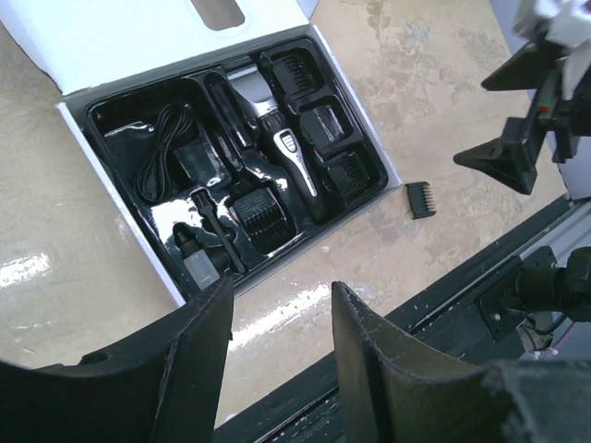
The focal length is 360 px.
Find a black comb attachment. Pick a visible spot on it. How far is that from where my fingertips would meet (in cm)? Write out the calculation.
Where the fingertips would meet: at (281, 284), depth ≈ 14.8 cm
Black comb attachment: at (419, 191), depth ≈ 49.3 cm
Forward = object depth − fingertip depth = 49.3 − 14.8 = 34.5 cm
Right of the fingertips ≈ 17.0 cm
Down from the fingertips ≈ -7.0 cm
Total distance = √(forward² + right² + down²) = √(34.5² + 17.0² + (-7.0)²) = 39.1 cm
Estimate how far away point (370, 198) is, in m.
0.40
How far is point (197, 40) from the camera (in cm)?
33.4
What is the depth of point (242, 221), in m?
0.34
